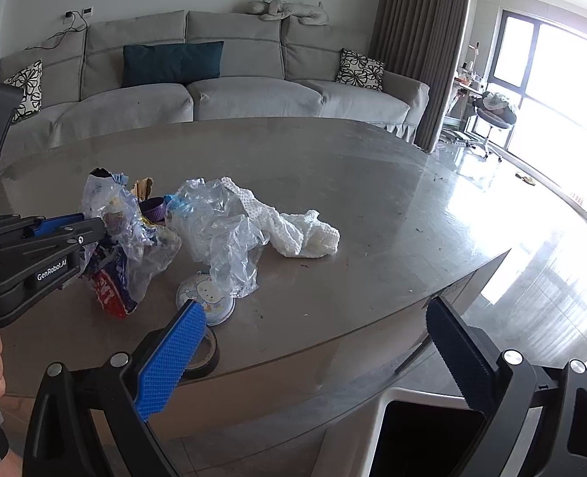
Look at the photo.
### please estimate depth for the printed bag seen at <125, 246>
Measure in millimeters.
about 184 mm

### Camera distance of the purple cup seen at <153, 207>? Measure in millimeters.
about 305 mm

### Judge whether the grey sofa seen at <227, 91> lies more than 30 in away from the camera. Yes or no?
yes

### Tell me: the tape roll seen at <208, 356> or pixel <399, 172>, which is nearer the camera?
the tape roll seen at <208, 356>

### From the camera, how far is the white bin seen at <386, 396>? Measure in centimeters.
about 29.5 cm

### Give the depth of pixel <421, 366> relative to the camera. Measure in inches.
about 24.1 in

